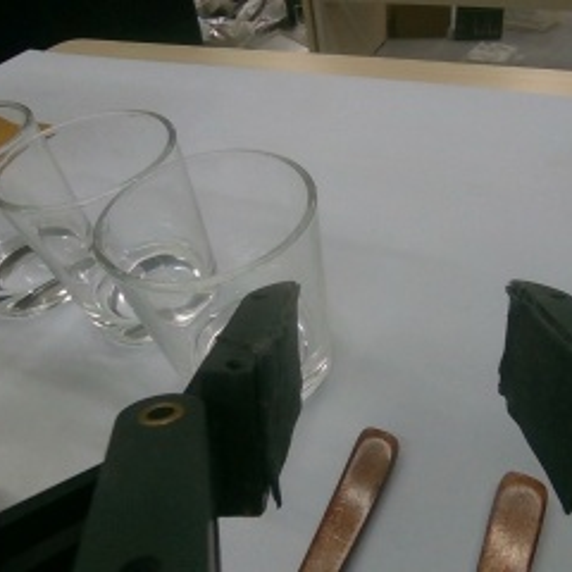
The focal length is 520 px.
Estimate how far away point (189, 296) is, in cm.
15.0
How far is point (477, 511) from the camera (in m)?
0.177
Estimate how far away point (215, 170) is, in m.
0.198
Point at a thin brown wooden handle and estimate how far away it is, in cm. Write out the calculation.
Location: (377, 446)
Endpoints: (332, 496), (371, 513)
Apparent size = √((371 - 332)² + (513 - 496)²) = 43 px
Real size ≈ 1.5 cm
Depth = focal length · real size / apparent size = 520 · 1.5 / 43 = 18.1 cm
